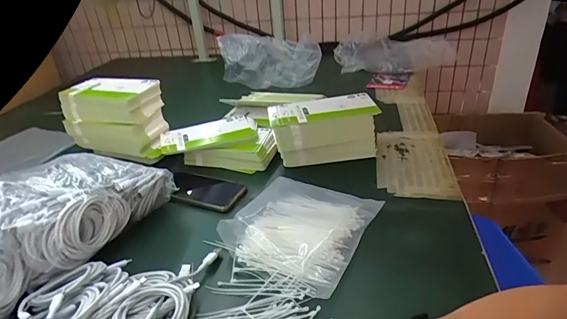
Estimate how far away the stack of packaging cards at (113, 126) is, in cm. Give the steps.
Endpoints: (63, 123), (168, 123)
Physical size ≈ 21.7 cm
Size in pixels = 168 − 63 = 105 px
Focal length ≈ 370 px
Distance = focal length × physical size ÷ size in pixels = 370 × 21.7 ÷ 105 = 76.5 cm
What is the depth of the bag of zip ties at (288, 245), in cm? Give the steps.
Endpoints: (217, 223), (370, 223)
Physical size ≈ 23.2 cm
Size in pixels = 370 − 217 = 153 px
Distance = focal length × physical size ÷ size in pixels = 370 × 23.2 ÷ 153 = 56.1 cm
